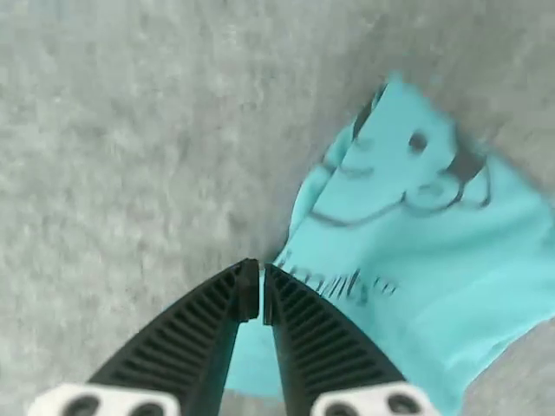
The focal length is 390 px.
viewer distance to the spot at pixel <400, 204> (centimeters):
19.8
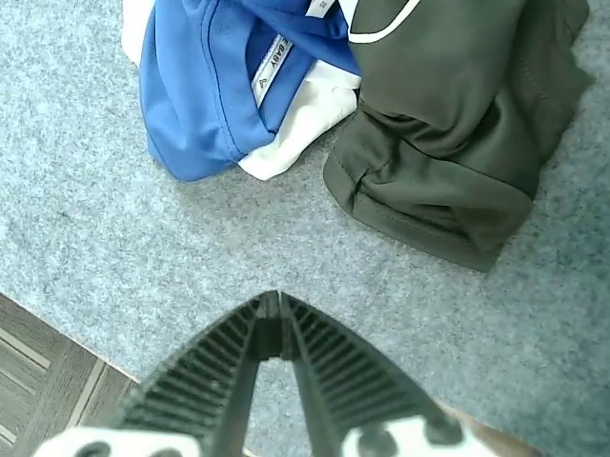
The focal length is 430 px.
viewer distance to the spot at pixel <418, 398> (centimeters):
8.5
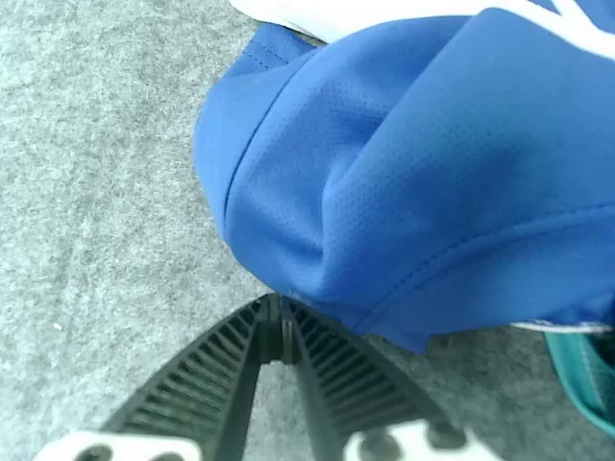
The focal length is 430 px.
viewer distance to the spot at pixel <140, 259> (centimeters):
15.4
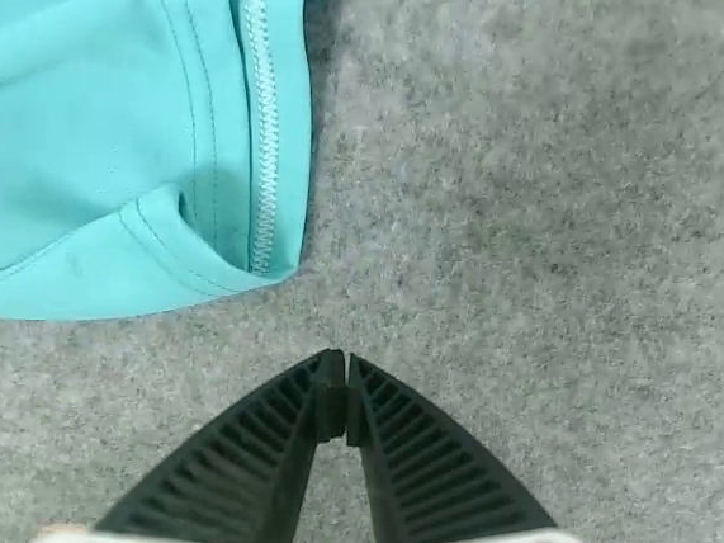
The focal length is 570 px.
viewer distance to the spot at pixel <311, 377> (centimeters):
12.4
